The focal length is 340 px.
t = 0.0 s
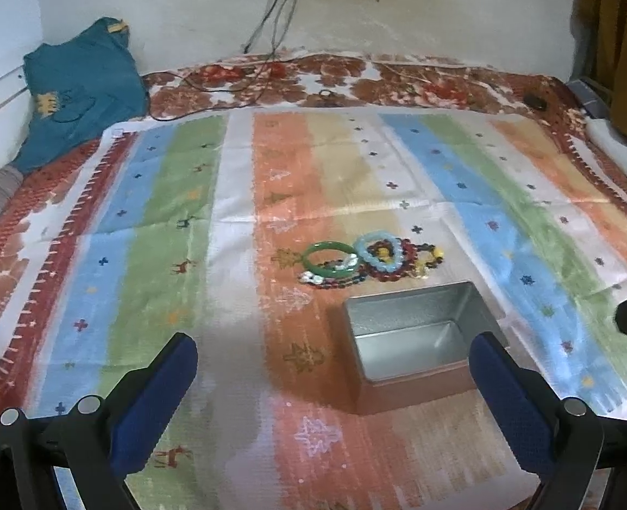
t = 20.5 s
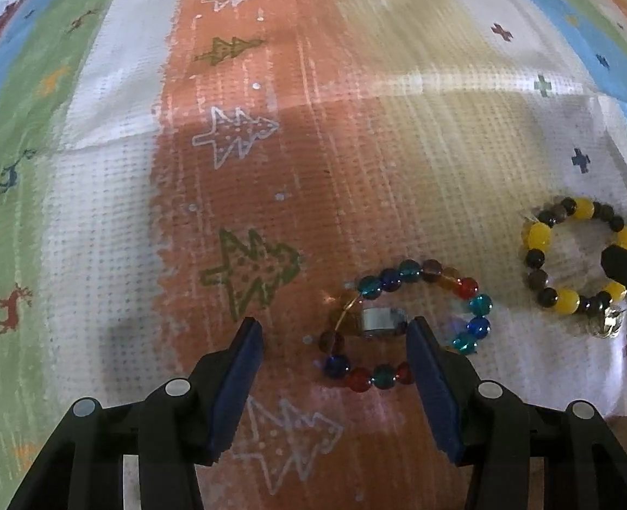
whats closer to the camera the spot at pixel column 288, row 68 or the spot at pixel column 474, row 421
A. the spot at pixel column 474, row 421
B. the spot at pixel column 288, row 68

A

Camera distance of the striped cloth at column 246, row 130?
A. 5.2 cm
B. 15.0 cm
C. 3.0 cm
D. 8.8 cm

B

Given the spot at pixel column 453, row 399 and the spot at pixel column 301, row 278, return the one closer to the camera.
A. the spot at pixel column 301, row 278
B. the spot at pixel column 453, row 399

B

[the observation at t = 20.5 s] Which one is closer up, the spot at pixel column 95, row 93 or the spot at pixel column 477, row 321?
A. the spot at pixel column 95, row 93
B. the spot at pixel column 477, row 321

B

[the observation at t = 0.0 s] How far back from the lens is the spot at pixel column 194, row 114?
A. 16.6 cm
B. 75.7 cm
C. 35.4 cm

B

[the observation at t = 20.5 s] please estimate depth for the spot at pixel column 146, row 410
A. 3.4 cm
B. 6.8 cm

B

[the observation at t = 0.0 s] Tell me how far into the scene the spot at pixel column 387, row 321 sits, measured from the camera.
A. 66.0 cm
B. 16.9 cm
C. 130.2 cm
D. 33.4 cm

D

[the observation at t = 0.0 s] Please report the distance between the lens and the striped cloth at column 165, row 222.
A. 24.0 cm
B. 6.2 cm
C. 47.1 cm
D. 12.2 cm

C

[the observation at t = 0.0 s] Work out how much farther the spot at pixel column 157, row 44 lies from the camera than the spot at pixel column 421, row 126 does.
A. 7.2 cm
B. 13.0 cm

B

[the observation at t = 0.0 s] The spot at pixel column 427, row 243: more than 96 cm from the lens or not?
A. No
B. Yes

A

